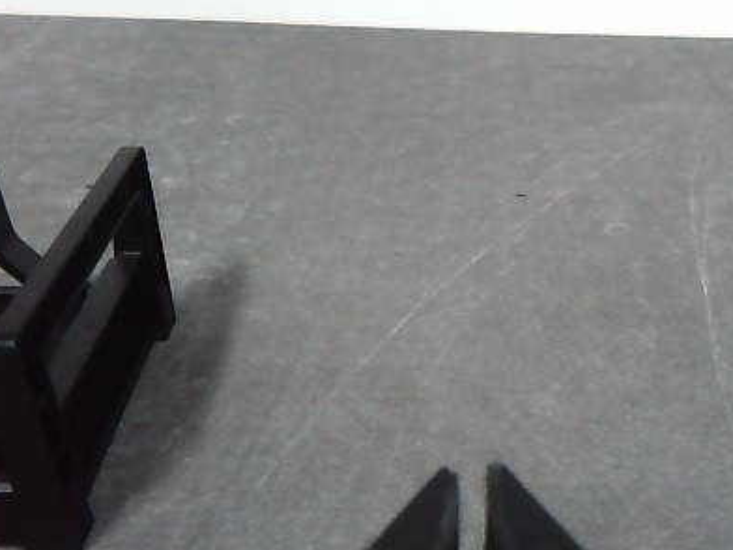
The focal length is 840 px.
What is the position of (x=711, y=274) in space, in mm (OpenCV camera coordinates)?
(162, -1, 381)

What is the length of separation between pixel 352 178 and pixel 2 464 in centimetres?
25.3

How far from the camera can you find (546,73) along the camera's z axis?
61.1 cm

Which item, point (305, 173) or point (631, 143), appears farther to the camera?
point (631, 143)

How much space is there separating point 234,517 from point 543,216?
234mm

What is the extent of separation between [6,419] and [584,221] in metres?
0.29

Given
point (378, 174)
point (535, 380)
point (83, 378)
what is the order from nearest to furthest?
point (83, 378)
point (535, 380)
point (378, 174)

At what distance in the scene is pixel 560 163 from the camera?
1.584 ft

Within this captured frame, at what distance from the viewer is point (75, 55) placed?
62.9cm

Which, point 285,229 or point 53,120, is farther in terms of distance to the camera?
point 53,120

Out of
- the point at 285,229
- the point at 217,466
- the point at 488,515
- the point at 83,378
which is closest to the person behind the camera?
the point at 488,515

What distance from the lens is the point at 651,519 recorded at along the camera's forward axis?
0.855ft

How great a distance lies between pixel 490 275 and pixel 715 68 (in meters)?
0.36

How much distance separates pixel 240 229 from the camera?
0.42 meters

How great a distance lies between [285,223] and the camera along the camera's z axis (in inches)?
16.71

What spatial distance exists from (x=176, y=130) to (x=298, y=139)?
72 millimetres

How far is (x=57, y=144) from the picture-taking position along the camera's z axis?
502 mm

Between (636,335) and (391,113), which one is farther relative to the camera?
(391,113)

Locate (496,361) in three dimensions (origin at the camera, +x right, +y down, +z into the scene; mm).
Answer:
(51, 35, 330)

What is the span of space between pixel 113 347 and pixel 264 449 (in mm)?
61

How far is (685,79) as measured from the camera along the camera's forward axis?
602 mm

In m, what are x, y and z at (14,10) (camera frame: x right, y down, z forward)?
(-0.277, -0.210, 0.717)

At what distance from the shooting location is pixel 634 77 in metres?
0.60
